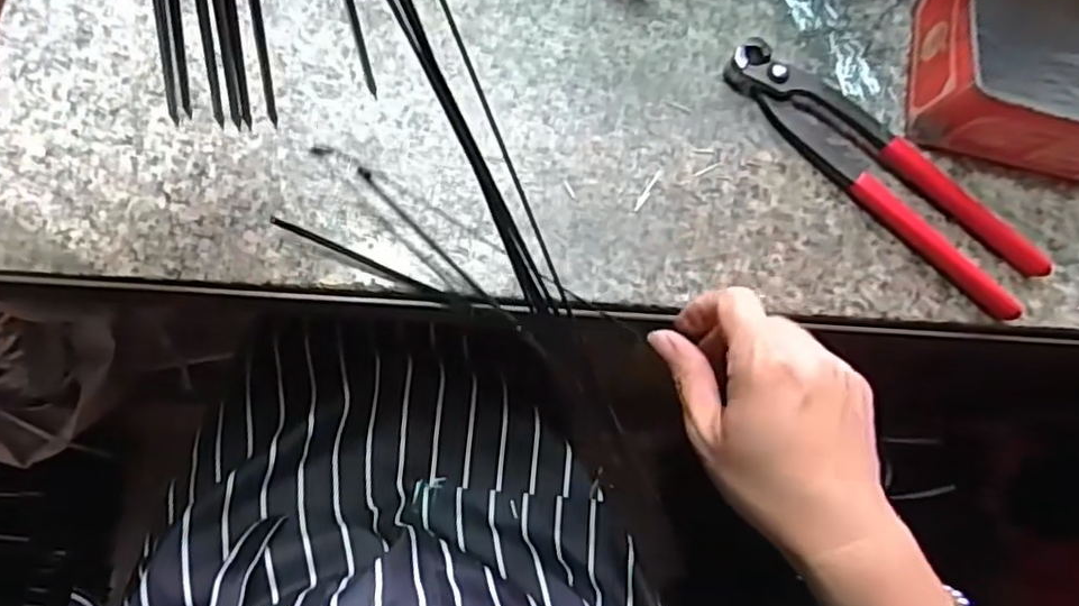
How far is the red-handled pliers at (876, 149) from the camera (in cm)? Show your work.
Edge pixels: (725, 66), (1022, 311)
True span parallel to the image plane ≈ 20.4 cm
Apparent span = sqrt((1022 - 725)^2 + (311 - 66)^2) = 385 px
Focal length ≈ 700 px
Distance = focal length * true span / apparent span = 700 * 20.4 / 385 = 37.1 cm
